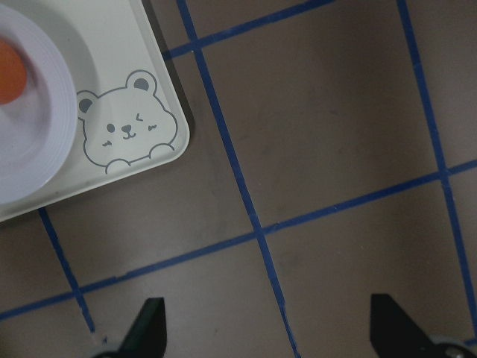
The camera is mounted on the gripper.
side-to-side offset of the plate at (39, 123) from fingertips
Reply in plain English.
24.8 centimetres to the left, roughly.
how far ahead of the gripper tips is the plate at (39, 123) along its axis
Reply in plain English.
25.6 centimetres along the approach axis.
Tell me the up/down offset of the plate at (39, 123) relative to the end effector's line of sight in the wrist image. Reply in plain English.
Roughly 9.5 centimetres up.
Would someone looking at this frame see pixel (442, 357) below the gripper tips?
Yes.
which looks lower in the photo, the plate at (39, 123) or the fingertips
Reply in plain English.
In the photo, the fingertips appear lower than the plate at (39, 123).
